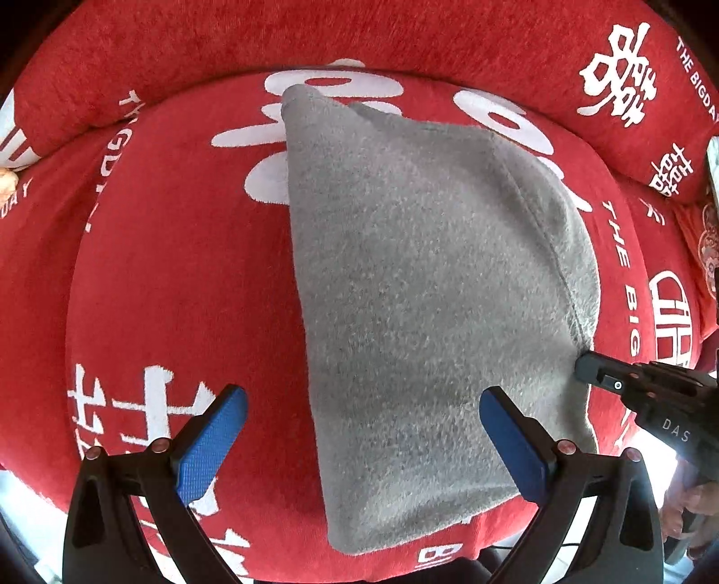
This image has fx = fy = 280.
Q: Tell me how far into the scene the grey garment at column 427, row 288 sits, measured from the camera.
A: Around 4.7 in
Q: Give the depth of the red cushion at column 180, row 270 relative to the camera.
A: Around 6.0 in
Q: Depth of pixel column 560, row 288 from the viewer?
A: Around 5.3 in
Q: what depth is pixel column 580, row 428 at
A: Around 5.4 in
Q: Of pixel column 506, row 305 and pixel column 503, row 431, is the latter farther from the camera? Return a boolean.
A: False
Q: How much is the distance from the red cushion at column 180, row 270 to the grey garment at column 427, row 288?
A: Around 5.9 in
